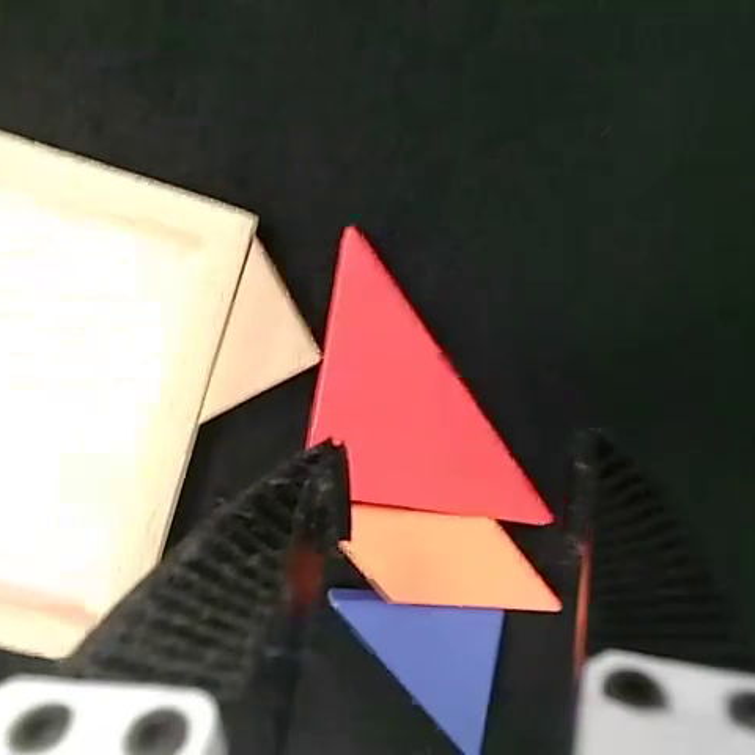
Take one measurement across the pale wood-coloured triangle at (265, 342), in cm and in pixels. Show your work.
Physical size ≈ 2.5 cm
Edges: (225, 330), (320, 358)
Size in the image = sqrt((320 - 225)^2 + (358 - 330)^2) = 99 px
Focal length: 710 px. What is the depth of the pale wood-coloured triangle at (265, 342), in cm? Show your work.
Distance = focal length * physical size / size in the image = 710 * 2.5 / 99 = 17.9 cm
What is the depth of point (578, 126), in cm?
19.0
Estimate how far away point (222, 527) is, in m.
0.106
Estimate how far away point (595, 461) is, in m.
0.120
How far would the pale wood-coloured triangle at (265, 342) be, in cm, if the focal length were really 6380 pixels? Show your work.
Distance = focal length * physical size / size in the image = 6380 * 2.5 / 99 = 161.1 cm
